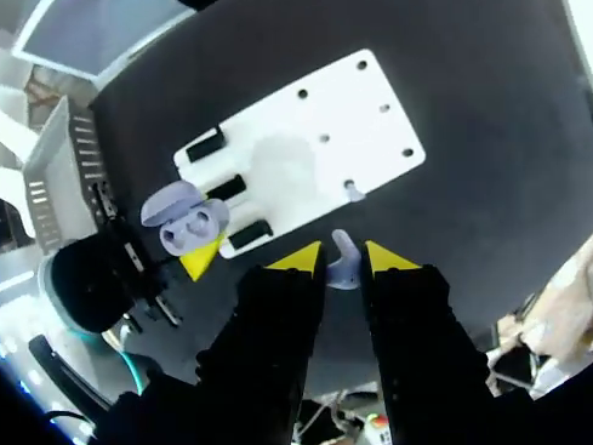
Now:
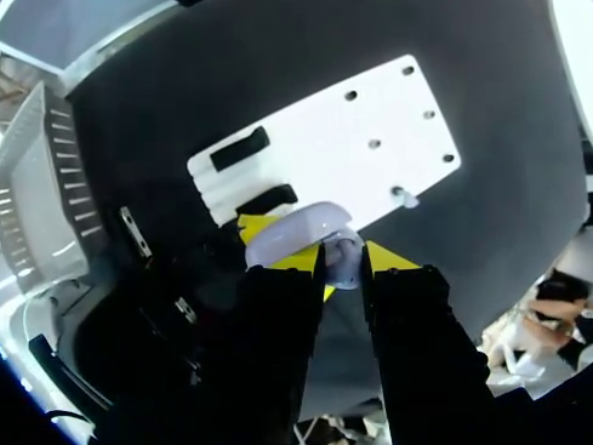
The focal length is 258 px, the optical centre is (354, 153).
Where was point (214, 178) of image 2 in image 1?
[189, 169]
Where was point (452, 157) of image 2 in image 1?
[412, 151]
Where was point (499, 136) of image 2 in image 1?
[476, 130]
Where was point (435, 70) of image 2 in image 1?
[397, 63]
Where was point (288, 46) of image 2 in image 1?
[251, 53]
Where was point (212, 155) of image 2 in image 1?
[188, 151]
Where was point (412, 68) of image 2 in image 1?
[366, 62]
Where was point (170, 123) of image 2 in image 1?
[162, 123]
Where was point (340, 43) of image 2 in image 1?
[297, 45]
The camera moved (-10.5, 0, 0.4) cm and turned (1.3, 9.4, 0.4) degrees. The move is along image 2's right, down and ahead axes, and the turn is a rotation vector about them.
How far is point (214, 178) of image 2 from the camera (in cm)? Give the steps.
Same point in image 1: (189, 169)
Lens distortion: too large to triangulate
Estimated depth ≈ 24.4 cm
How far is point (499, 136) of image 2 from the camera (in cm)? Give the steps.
Same point in image 1: (476, 130)
Lens distortion: too large to triangulate
Estimated depth ≈ 33.8 cm
